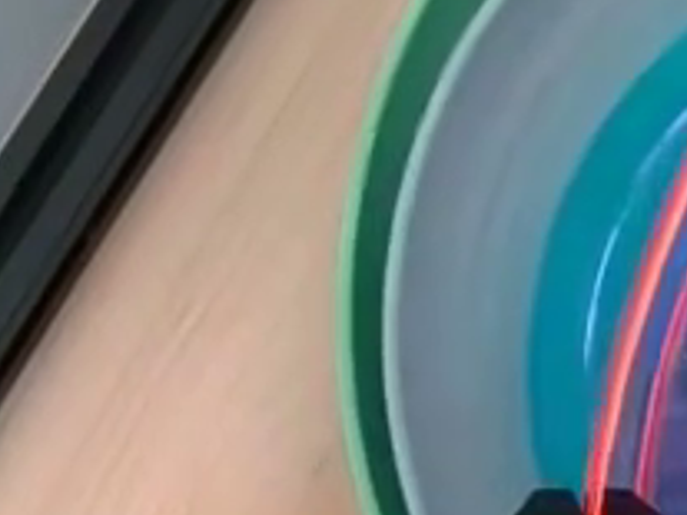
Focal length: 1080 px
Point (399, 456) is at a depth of 6.8 inches.
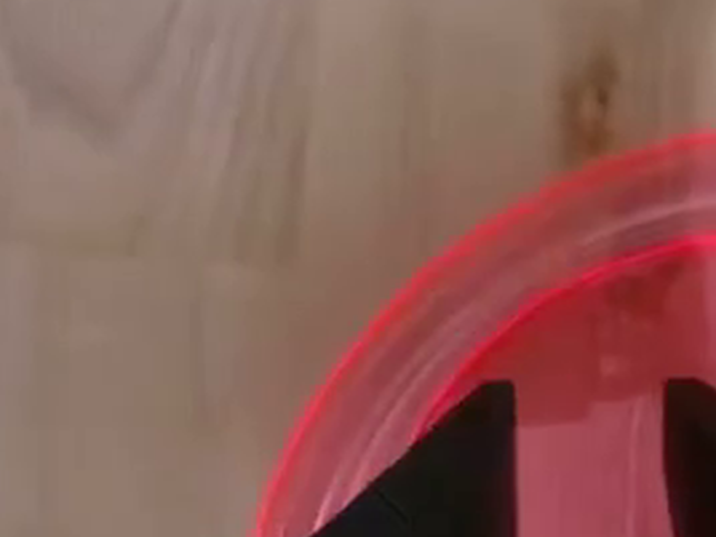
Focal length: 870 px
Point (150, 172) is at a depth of 5.0 inches.
